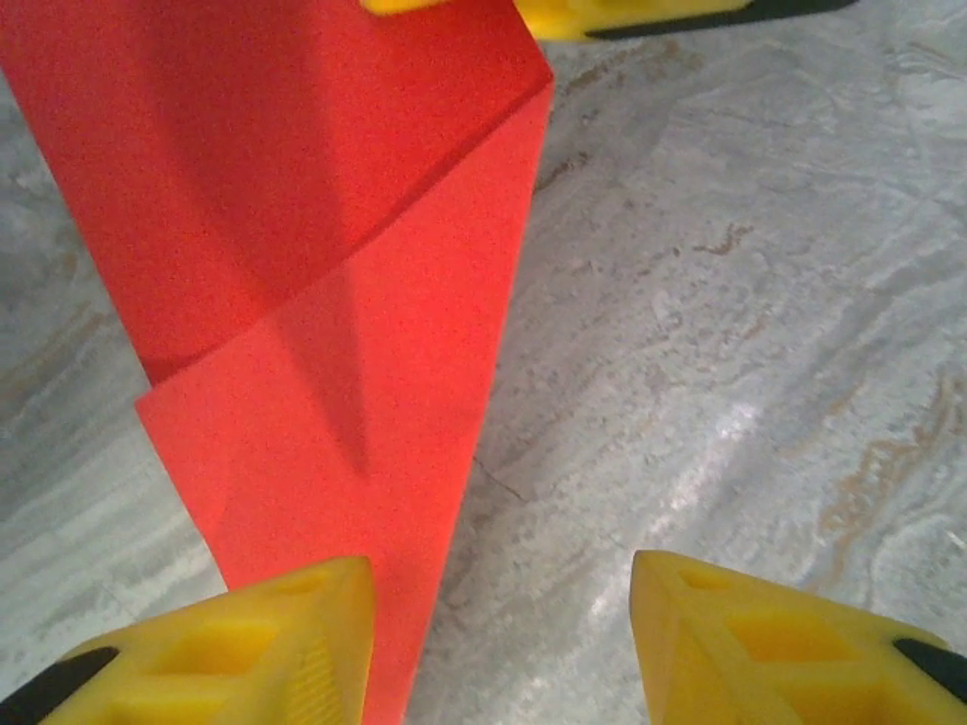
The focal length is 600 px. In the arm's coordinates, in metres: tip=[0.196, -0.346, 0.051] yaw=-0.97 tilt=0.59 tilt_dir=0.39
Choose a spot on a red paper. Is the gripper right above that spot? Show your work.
Red paper: pixel (296, 180)
Spot straight below the gripper: (477, 547)
Offset right in the image ≈ -0.038 m
Offset up in the image ≈ 0.074 m
Image right, in the arm's axes = (cos(yaw), sin(yaw)) = (cos(-0.97), sin(-0.97)) = (0.565, -0.825)
Image up, in the arm's axes = (-sin(yaw), cos(yaw)) = (0.825, 0.565)
Move = offset right · image right + offset up · image up = -0.038 · (0.565, -0.825) + 0.074 · (0.825, 0.565) = (0.040, 0.073) m
New position = tip + move = (0.196, -0.346) + (0.040, 0.073) = (0.236, -0.273) m
Distance to move = √(0.040² + 0.073²) = 0.083 m
Lined up (within 0.02 m)? 0.083 ≥ 0.02, so no
